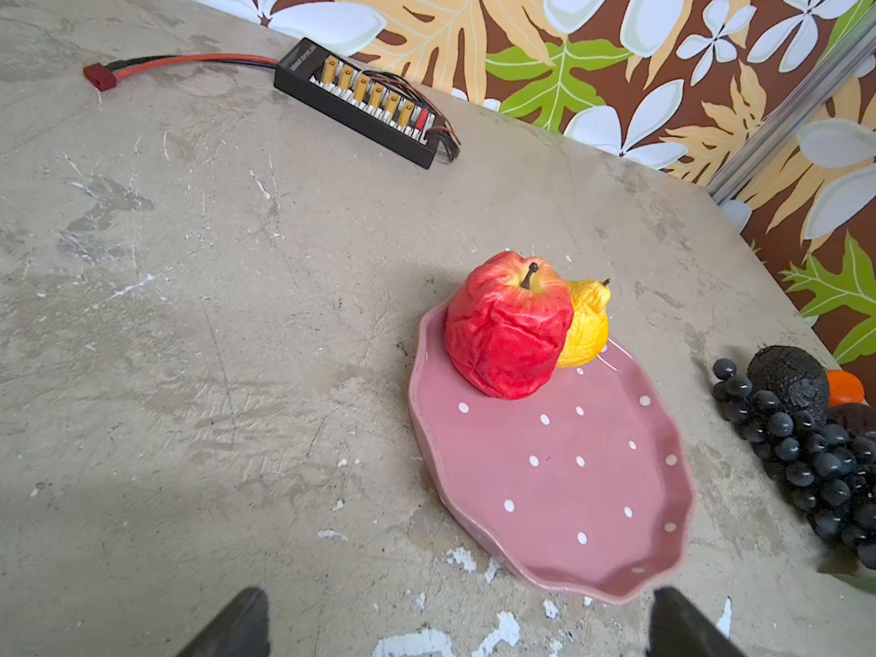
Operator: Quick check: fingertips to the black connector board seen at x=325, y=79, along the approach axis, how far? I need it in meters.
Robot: 0.386
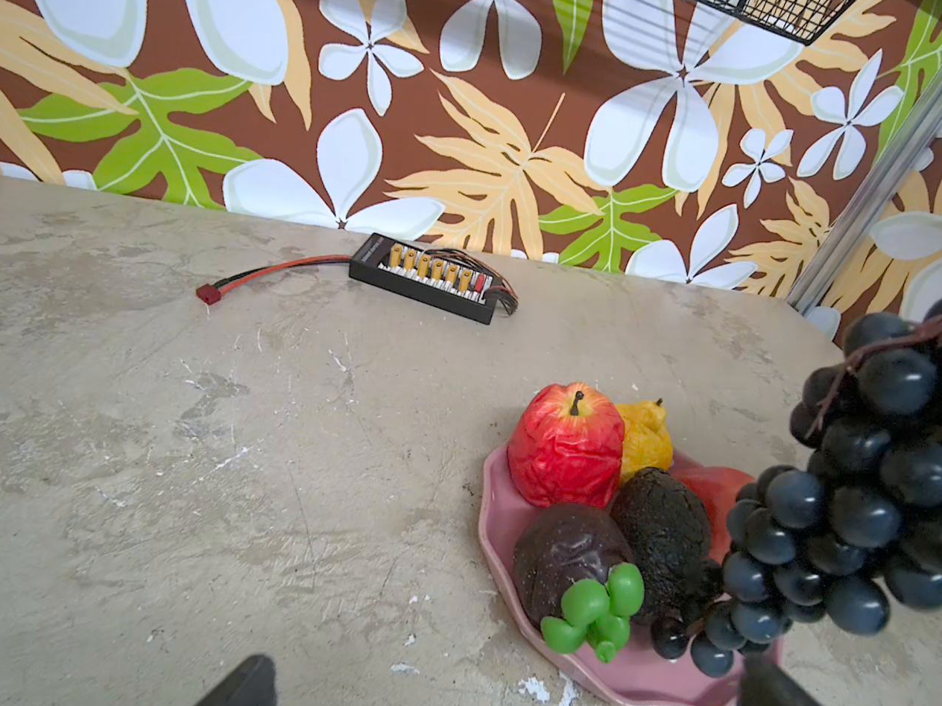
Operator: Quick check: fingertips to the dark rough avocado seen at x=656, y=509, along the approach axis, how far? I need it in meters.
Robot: 0.155
